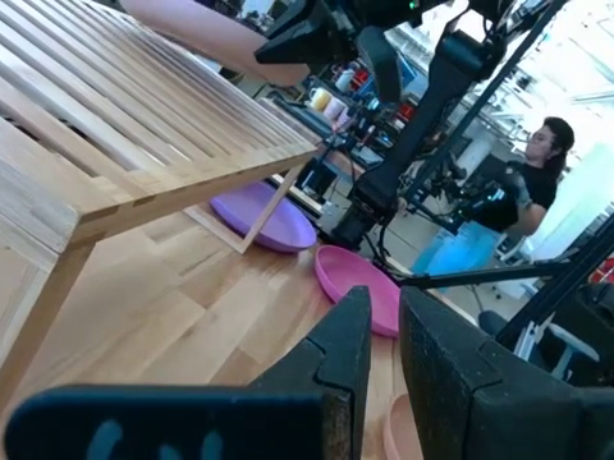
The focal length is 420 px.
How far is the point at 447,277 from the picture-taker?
0.752 meters

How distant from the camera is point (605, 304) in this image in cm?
216.4

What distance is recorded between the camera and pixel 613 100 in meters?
3.795

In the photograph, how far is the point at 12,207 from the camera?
0.148 metres

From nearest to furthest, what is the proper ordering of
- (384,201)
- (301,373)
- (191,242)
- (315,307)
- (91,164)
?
(301,373) < (91,164) < (191,242) < (315,307) < (384,201)

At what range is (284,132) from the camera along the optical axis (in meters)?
0.478

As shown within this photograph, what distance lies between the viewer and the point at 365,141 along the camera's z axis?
206.9 centimetres

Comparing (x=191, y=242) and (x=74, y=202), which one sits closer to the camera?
(x=74, y=202)

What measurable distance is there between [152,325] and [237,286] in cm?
13.2

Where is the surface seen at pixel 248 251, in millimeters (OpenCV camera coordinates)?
(-77, 29, 573)

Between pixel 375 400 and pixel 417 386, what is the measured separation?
400mm

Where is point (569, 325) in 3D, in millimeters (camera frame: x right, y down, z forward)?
(1396, 508, 2051)

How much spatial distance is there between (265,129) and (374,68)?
0.155 metres

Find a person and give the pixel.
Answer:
(530,173)

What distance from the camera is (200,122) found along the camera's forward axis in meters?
0.314

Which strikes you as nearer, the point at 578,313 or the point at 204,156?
the point at 204,156

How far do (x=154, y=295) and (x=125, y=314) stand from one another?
1.61 inches

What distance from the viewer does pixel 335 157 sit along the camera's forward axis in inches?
73.21
